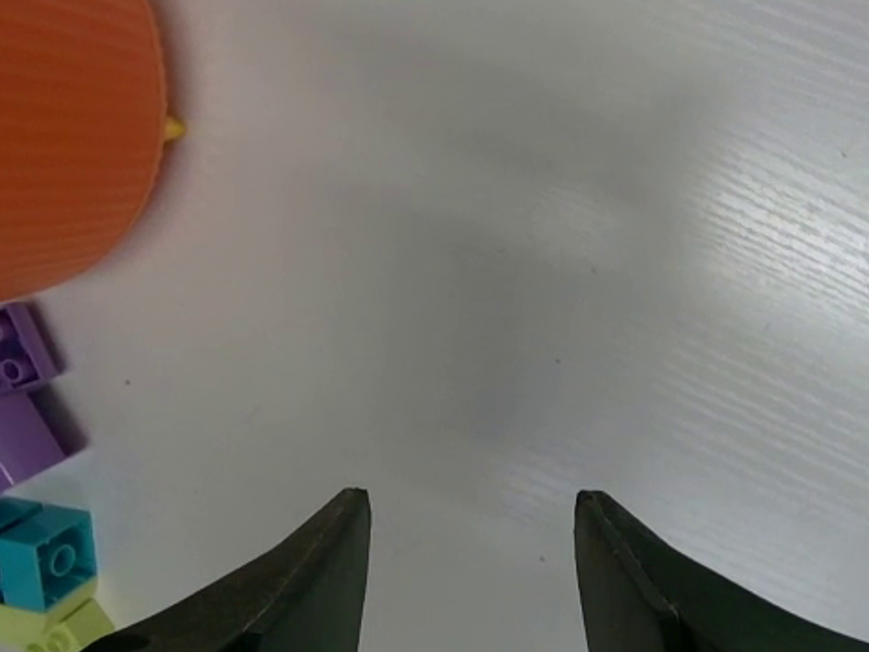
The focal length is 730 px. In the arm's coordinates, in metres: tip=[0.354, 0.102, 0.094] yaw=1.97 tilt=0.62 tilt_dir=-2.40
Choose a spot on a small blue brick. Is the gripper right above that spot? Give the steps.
Small blue brick: at (49, 552)
Where the gripper would land: (547, 378)
Gap right in the image ~ -0.199 m
Gap up in the image ~ -0.079 m
Image right, in the arm's axes = (cos(yaw), sin(yaw)) = (cos(1.97), sin(1.97)) = (-0.389, 0.921)
Image up, in the arm's axes = (-sin(yaw), cos(yaw)) = (-0.921, -0.389)
Move = gap right * image right + gap up * image up = -0.199 * (-0.389, 0.921) + (-0.079) * (-0.921, -0.389) = (0.150, -0.153) m
Goal = tip + move = (0.354, 0.102) + (0.150, -0.153) = (0.504, -0.051) m
Distance to move = sqrt(0.150**2 + (-0.153)**2) = 0.214 m
Lined up (within 0.02 m)? 0.214 >= 0.02, so no
